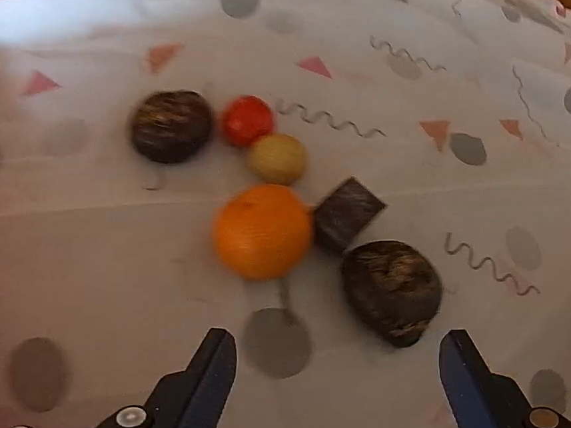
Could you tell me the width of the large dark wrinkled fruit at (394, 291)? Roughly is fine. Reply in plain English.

I'd say 5 cm.

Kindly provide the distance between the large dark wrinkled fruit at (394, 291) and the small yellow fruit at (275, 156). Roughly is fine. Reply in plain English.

Straight line: 9 cm.

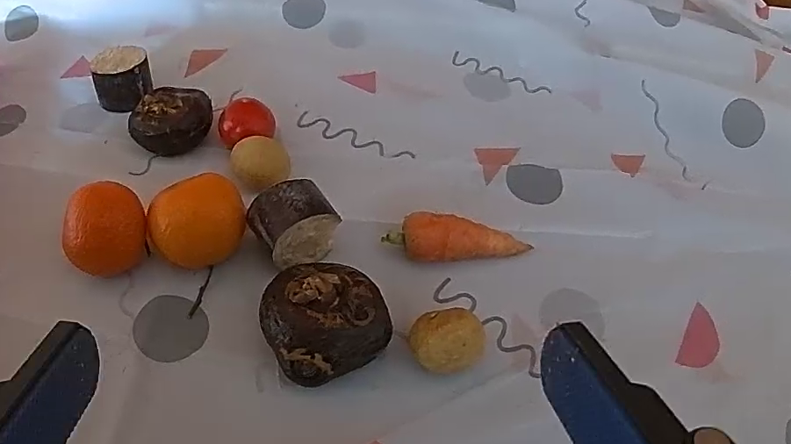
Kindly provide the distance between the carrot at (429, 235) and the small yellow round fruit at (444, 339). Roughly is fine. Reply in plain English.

Straight line: 5 cm.

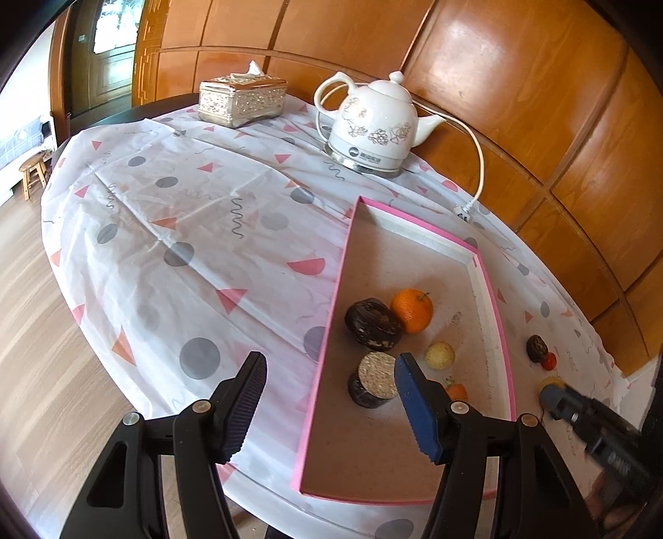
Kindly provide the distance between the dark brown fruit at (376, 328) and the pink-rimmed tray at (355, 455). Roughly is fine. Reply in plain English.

Straight line: 9 cm.

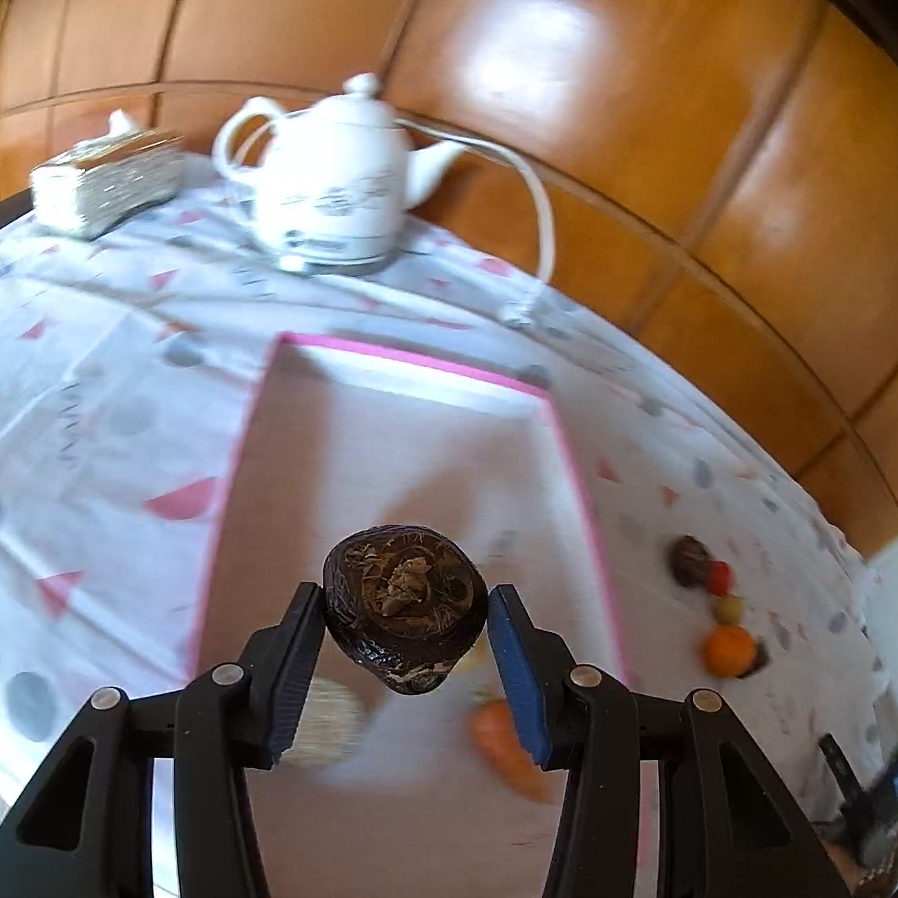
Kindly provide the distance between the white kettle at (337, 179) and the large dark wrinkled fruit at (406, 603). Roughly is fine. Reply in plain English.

Straight line: 34 cm.

